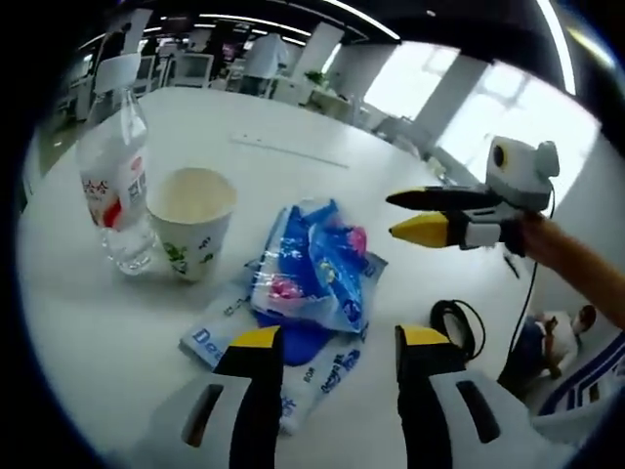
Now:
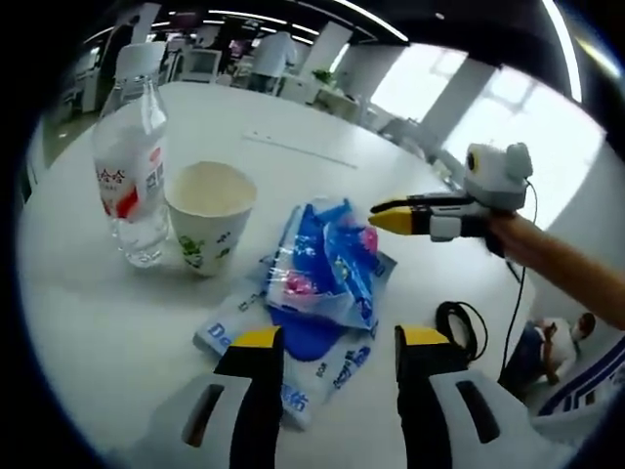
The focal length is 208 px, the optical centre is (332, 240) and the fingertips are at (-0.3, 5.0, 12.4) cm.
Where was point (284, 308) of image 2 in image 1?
[269, 313]
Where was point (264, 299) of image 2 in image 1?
[249, 304]
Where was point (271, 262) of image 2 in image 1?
[257, 266]
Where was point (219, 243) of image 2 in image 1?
[201, 249]
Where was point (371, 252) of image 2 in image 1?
[359, 253]
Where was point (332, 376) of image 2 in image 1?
[320, 381]
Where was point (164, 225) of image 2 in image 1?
[150, 232]
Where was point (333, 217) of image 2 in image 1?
[319, 218]
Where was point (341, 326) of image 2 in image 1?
[328, 330]
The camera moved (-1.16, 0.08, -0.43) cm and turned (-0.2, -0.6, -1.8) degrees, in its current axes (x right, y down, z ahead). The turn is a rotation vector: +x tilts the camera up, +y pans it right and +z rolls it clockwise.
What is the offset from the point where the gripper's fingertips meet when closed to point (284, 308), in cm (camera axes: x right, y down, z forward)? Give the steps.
Same point in image 1: (269, 313)
Lens distortion: too large to triangulate
Estimated depth ≈ 15.9 cm
Right of the camera ≈ -3.9 cm
Down from the camera ≈ 5.5 cm
From the fingertips = (right, down, depth) - fingertips = (-3.9, 5.5, 15.9) - (-0.3, 5.0, 12.4) = (-3.6, 0.5, 3.5) cm
Is that point where the fingertips would close? no
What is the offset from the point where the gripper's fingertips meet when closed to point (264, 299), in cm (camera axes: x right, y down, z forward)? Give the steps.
Same point in image 1: (249, 304)
Lens distortion: too large to triangulate
Estimated depth ≈ 16.4 cm
Right of the camera ≈ -5.8 cm
Down from the camera ≈ 4.9 cm
From the fingertips = (right, down, depth) - fingertips = (-5.8, 4.9, 16.4) - (-0.3, 5.0, 12.4) = (-5.5, -0.1, 4.0) cm
Is that point where the fingertips would close? no
